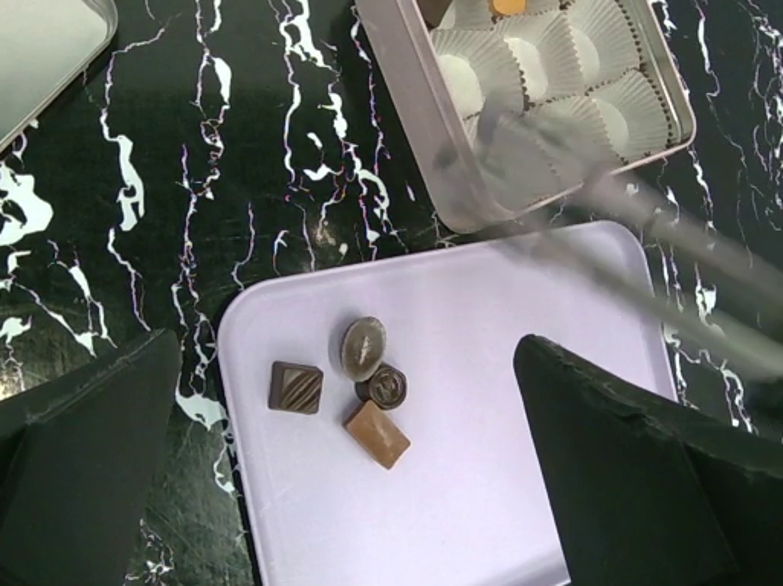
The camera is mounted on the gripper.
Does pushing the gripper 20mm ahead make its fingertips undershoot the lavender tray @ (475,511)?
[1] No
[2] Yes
2
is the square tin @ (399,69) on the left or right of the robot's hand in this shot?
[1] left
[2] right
2
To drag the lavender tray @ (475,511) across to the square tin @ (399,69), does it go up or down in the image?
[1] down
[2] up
2
